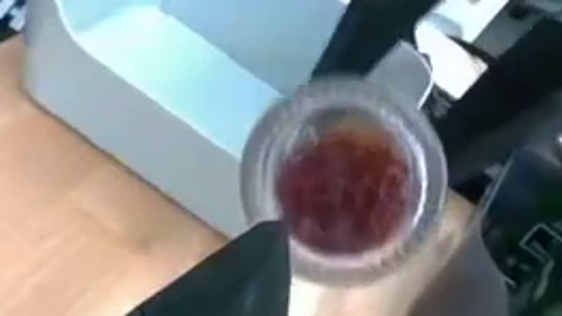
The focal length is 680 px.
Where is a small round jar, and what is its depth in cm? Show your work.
Position in the image: (342, 164)
Opposite edges: (289, 97), (401, 262)
Size in the image = √((401 − 289)² + (262 − 97)²) = 199 px
Actual size ≈ 3.9 cm
Distance = focal length × actual size ÷ size in the image = 680 × 3.9 ÷ 199 = 13.3 cm
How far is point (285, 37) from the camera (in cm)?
42.5
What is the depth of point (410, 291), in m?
0.39
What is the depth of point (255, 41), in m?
0.43
